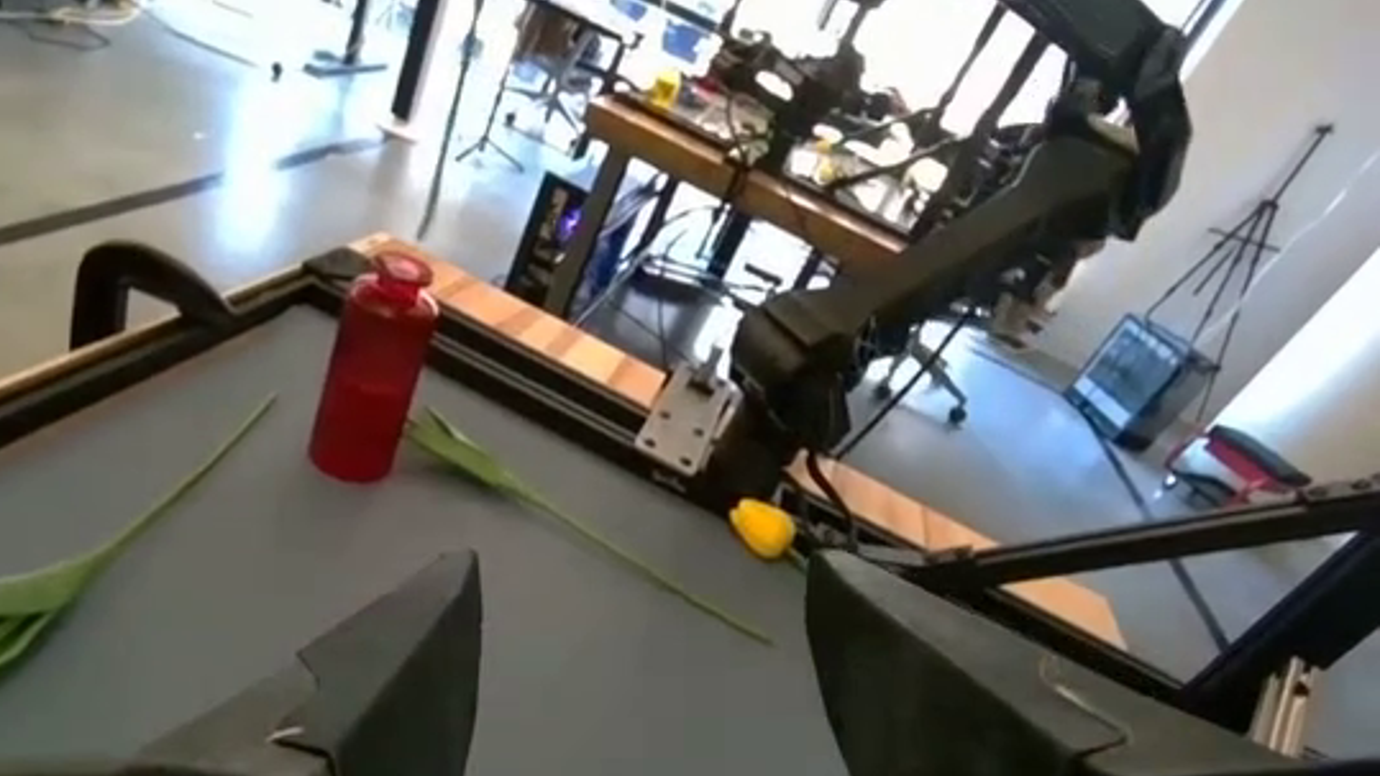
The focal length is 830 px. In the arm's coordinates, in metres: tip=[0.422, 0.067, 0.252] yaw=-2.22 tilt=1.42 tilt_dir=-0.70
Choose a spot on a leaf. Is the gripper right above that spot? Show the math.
Leaf: at (444, 441)
Going straight down, the gripper lands: below the picture
Offset right in the picture ≈ -0.020 m
Offset up in the picture ≈ 0.382 m
Picture right, in the arm's axes = (cos(yaw), sin(yaw)) = (cos(-2.22), sin(-2.22)) = (-0.605, -0.797)
Picture up, in the arm's axes = (-sin(yaw), cos(yaw)) = (0.797, -0.605)
Move = offset right × picture right + offset up × picture up = -0.020 × (-0.605, -0.797) + 0.382 × (0.797, -0.605) = (0.317, -0.215) m
New position = tip + move = (0.422, 0.067) + (0.317, -0.215) = (0.739, -0.148) m
Length of the move = √(0.317² + (-0.215)²) = 0.383 m
Lined up (within 0.02 m)? 0.383 ≥ 0.02, so no
